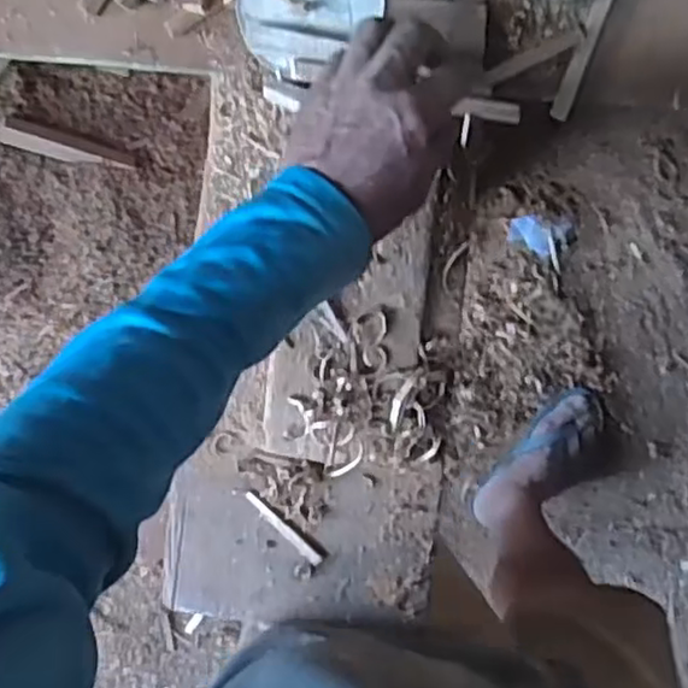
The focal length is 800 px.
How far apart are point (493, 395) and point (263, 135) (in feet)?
2.46

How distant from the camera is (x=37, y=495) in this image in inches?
11.94

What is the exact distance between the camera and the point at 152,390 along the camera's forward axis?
1.170ft

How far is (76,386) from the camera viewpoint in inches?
13.54

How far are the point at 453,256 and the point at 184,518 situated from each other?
28.3 cm

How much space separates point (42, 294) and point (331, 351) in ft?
2.11

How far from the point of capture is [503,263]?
1200 millimetres

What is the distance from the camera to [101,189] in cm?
101.9

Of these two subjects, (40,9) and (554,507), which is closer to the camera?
(40,9)

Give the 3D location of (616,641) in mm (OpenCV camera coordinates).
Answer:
(226, 248, 675)

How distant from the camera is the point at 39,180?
1.00 meters

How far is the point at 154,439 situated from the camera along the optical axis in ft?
1.18

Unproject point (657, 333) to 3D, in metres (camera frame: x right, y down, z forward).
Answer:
(0.468, -0.016, 1.219)

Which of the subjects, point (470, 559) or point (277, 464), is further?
point (470, 559)

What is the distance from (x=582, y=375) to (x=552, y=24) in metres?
0.75

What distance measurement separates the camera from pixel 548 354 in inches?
47.75

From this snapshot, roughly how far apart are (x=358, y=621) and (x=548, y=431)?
656mm

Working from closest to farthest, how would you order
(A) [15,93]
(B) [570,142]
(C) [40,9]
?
(C) [40,9]
(A) [15,93]
(B) [570,142]

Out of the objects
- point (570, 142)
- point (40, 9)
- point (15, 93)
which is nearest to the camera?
point (40, 9)

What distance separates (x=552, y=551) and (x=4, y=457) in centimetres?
84.4

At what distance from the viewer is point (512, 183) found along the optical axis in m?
1.18

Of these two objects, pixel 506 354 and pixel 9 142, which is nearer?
pixel 9 142

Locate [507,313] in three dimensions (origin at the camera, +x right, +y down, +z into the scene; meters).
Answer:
(0.244, -0.045, 1.210)
